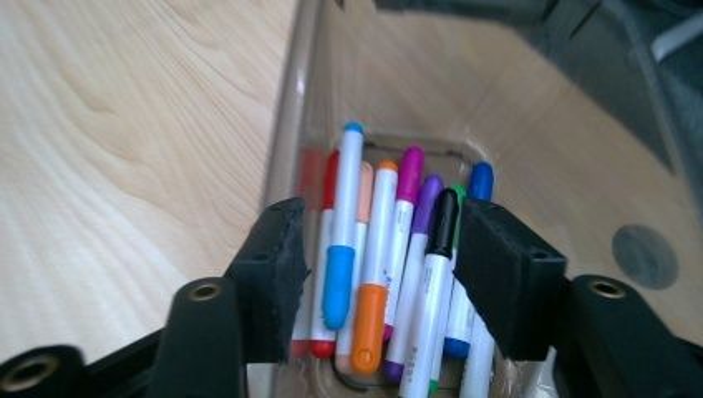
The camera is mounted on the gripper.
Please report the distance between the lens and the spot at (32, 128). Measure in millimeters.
Its depth is about 259 mm.
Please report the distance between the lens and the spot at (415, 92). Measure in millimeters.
Its depth is about 252 mm.
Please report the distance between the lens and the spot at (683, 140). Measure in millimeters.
Its depth is about 143 mm.
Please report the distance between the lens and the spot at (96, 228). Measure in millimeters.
Its depth is about 236 mm.
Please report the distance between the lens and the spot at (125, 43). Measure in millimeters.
Its depth is about 296 mm.
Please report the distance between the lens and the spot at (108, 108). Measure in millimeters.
Its depth is about 272 mm.
